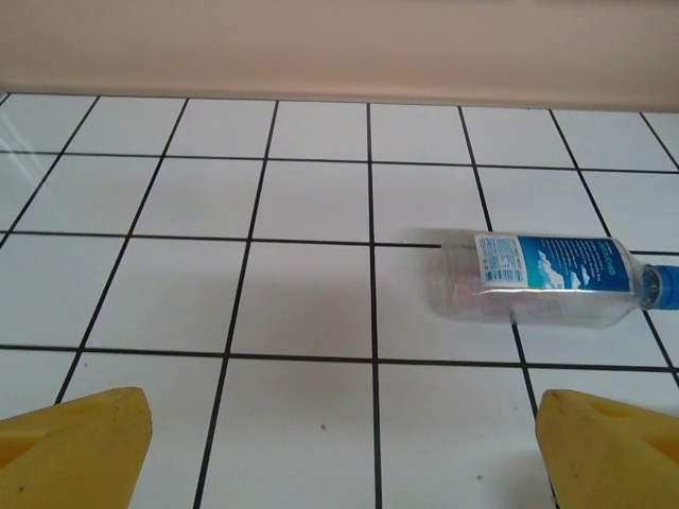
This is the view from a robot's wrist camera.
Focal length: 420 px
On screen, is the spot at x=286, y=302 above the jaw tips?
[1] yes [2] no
1
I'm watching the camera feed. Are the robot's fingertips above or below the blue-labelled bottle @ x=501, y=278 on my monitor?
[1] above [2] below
2
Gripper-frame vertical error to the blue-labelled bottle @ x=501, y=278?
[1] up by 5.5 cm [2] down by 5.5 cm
2
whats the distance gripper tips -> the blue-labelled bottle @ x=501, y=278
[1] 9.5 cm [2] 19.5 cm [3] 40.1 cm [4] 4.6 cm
2
